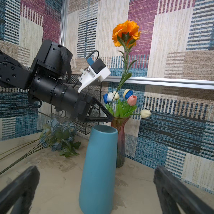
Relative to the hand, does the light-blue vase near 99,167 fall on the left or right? The answer is right.
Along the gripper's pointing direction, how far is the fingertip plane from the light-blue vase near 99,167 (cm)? 13.9 centimetres along the approach axis.
